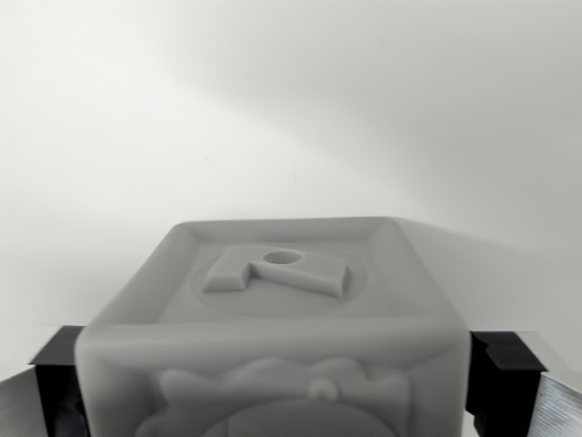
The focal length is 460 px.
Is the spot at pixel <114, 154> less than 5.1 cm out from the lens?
no

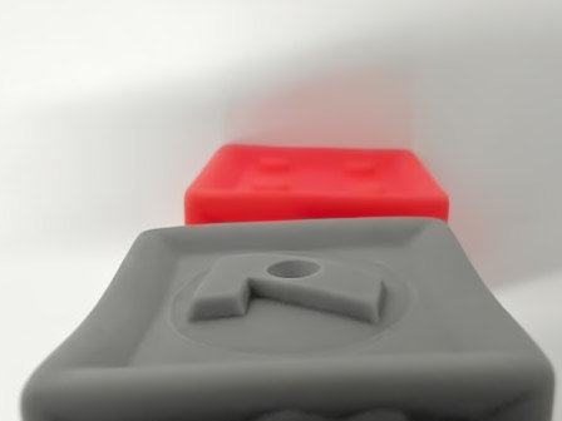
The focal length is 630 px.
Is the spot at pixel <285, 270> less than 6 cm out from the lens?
no

